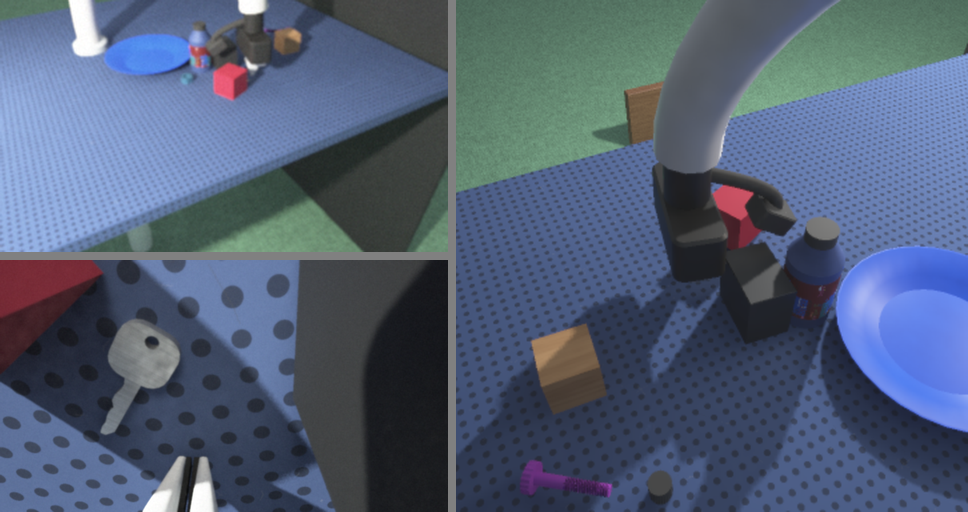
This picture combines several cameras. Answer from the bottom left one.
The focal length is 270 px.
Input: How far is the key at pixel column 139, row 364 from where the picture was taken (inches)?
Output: 3.0 in
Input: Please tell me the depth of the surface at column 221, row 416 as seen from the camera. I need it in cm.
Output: 9.0 cm
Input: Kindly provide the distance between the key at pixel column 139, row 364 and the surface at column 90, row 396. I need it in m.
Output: 0.023 m
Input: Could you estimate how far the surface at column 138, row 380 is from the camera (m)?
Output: 0.080 m
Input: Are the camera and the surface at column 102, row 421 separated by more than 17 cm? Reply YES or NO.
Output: NO
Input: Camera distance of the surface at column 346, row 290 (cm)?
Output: 3.9 cm
